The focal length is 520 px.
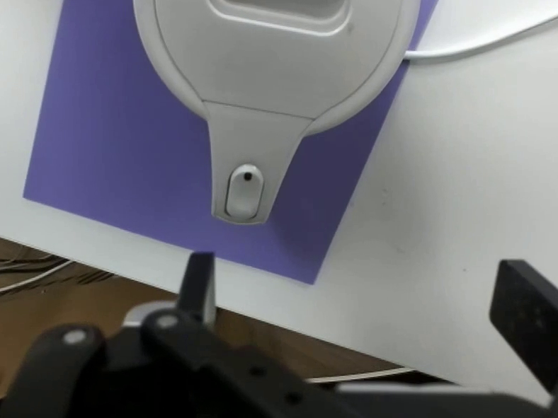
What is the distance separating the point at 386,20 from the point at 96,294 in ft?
2.917

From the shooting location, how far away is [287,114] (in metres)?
0.236

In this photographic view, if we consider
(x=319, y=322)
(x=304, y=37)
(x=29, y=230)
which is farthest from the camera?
(x=319, y=322)

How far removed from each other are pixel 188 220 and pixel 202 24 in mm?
240

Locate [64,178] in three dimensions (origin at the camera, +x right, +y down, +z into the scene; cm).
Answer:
(-17.7, -2.5, 42.0)

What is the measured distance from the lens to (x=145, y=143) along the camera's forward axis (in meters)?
0.414

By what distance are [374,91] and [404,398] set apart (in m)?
0.170

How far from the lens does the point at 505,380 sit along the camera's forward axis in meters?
0.510

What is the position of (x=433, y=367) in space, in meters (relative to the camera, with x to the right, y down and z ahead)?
(0.148, 0.152, 0.502)

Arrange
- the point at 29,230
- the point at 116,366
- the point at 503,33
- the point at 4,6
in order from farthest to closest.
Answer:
the point at 29,230
the point at 503,33
the point at 4,6
the point at 116,366

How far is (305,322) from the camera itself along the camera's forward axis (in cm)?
47.8

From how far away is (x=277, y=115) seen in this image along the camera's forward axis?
0.236 meters

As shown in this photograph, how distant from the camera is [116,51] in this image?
0.390 metres

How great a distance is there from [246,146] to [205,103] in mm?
27

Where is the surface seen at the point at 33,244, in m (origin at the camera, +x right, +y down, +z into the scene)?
(-0.211, 0.030, 0.438)

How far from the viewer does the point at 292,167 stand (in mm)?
430

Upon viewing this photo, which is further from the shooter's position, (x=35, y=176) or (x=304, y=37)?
(x=35, y=176)

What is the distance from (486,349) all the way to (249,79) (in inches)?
15.37

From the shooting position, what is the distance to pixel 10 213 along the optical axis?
428 mm

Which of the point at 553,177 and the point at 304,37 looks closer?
the point at 304,37

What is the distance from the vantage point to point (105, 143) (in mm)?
412

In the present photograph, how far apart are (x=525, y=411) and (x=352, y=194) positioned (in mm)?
352

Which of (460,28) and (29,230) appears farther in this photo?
(29,230)
